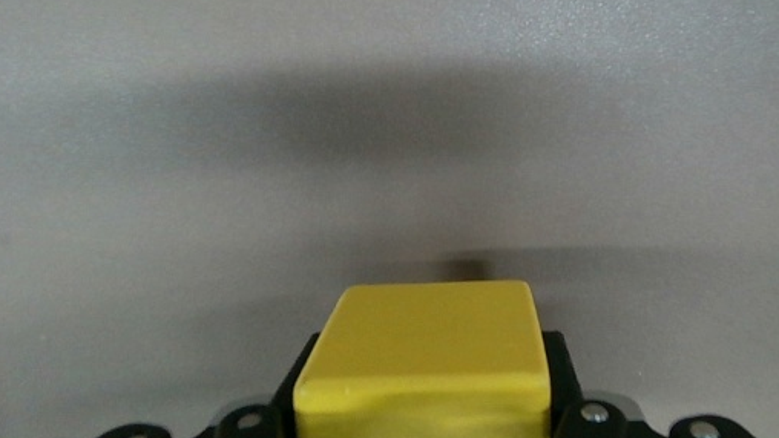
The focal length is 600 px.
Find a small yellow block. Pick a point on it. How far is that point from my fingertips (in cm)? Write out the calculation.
Where the fingertips would meet: pixel (437, 360), depth ~ 16.4 cm
Small yellow block: pixel (422, 395), depth ~ 11.3 cm
Forward = object depth - fingertip depth = 11.3 - 16.4 = -5.1 cm
Right of the fingertips ~ 0.1 cm
Down from the fingertips ~ -1.2 cm
Total distance = sqrt(forward**2 + right**2 + down**2) = sqrt((-5.1)**2 + 0.1**2 + (-1.2)**2) = 5.2 cm
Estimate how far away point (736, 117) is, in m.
0.172
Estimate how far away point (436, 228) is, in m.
0.178
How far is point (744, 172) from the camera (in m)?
0.174
